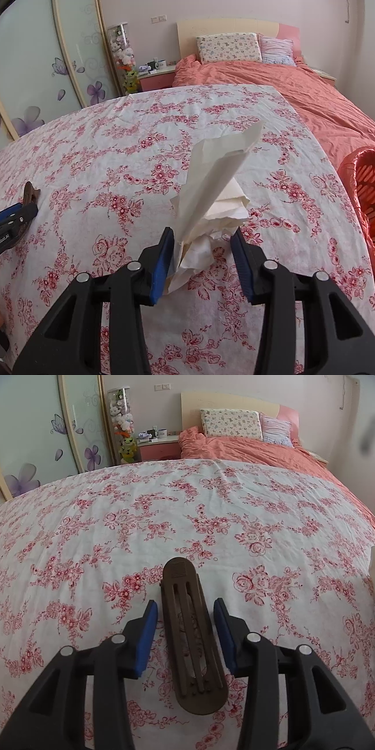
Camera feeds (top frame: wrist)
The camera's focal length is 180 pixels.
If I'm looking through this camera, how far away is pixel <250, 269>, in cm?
Pixel <250, 269> sits about 7.0 cm away.
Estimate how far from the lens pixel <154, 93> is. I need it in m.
Somewhere near 0.339 m.
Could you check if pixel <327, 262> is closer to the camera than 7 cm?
No.
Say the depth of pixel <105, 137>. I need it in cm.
Roughly 24.6 cm from the viewpoint.
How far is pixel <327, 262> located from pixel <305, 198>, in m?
It's about 0.062 m.
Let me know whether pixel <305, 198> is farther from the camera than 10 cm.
Yes.
